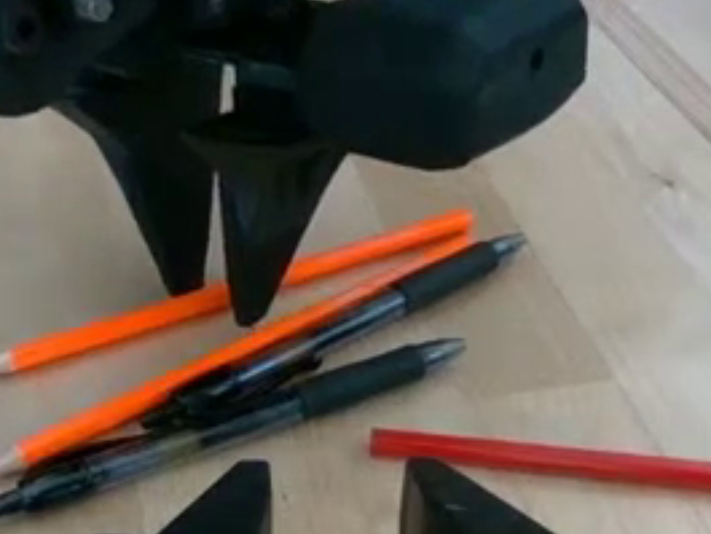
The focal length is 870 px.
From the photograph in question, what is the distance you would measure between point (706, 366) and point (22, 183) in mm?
240

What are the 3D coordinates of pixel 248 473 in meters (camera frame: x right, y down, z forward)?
(-0.012, 0.024, 0.097)

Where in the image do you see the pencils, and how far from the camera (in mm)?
(151, 317), 263 mm

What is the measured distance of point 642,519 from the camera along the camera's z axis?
22.5 cm

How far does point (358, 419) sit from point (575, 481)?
0.196ft

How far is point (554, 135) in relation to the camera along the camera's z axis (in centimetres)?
35.9

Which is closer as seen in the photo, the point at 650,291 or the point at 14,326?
the point at 14,326

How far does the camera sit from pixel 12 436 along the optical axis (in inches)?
9.01

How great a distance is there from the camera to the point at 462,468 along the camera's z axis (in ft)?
0.763

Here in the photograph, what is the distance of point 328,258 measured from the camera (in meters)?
0.288

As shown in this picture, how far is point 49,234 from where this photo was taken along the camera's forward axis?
29.4cm

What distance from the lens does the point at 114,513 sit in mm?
213

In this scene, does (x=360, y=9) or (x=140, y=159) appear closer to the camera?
(x=360, y=9)

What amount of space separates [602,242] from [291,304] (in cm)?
11.2

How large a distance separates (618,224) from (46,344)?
0.199 meters

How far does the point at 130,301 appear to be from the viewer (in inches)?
10.73

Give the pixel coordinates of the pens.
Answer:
(258,414)

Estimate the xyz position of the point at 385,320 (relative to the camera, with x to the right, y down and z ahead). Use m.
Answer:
(0.008, 0.017, 0.267)

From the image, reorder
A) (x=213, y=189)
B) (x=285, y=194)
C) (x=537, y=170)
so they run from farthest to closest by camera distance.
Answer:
(x=537, y=170), (x=213, y=189), (x=285, y=194)
